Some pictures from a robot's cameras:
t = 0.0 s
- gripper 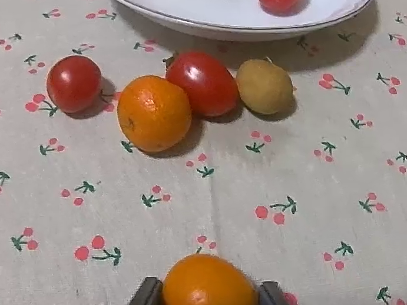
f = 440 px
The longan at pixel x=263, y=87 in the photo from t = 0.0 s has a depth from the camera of 21 cm.
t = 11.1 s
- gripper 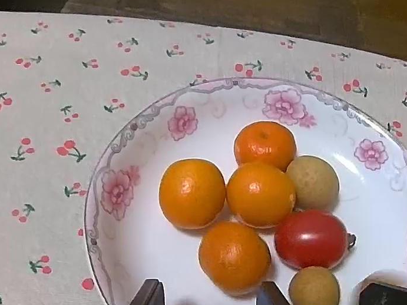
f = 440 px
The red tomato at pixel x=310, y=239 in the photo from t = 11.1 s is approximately 3 cm in width.
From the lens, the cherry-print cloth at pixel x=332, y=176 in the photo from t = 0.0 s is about 21 cm away.
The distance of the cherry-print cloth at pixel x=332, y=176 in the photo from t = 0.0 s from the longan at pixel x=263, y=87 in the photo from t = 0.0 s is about 6 cm.
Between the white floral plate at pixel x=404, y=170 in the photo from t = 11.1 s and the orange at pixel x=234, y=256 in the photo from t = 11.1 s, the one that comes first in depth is the orange.
